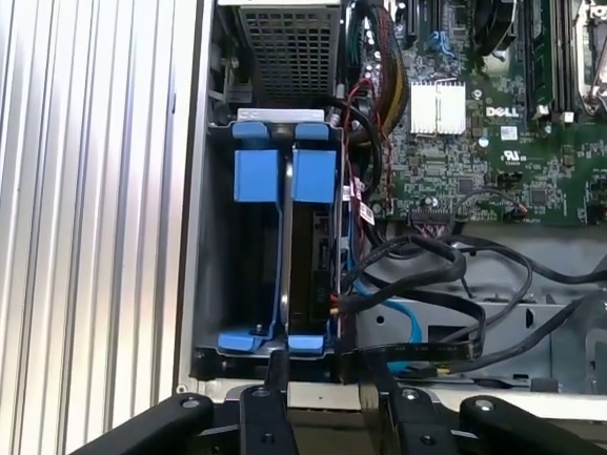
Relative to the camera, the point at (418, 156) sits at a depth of 13.7 inches.
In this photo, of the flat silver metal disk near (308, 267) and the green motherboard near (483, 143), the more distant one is the green motherboard.
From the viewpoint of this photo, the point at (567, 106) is 13.2 inches away.
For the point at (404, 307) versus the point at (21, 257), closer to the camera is the point at (404, 307).
